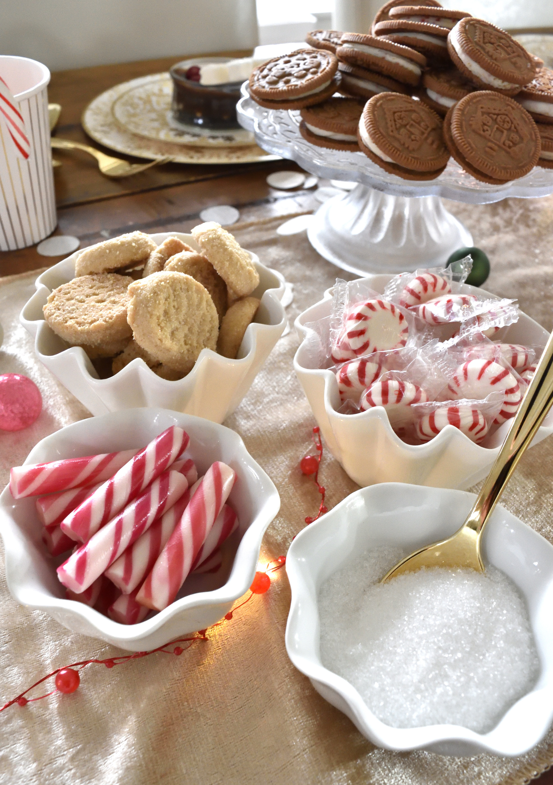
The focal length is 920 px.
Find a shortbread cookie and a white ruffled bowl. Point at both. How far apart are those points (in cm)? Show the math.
Shortbread cookie: pixel (172, 318), depth: about 38.4 cm
White ruffled bowl: pixel (137, 377), depth: about 39.2 cm
Offset in the image plane: about 2.9 cm
Depth offset = 39.2 - 38.4 = 0.8 cm
Straight-line distance = sqrt(offset in the image plane^2 + depth offset^2) = sqrt(2.9^2 + 0.8^2) = 3.0 cm
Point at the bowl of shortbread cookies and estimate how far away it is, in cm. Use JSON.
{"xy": [158, 321], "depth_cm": 37.8}
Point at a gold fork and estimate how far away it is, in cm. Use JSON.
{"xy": [107, 160], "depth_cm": 64.1}
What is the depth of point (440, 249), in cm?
55.4
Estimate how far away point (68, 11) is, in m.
0.820
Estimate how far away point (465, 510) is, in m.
0.364
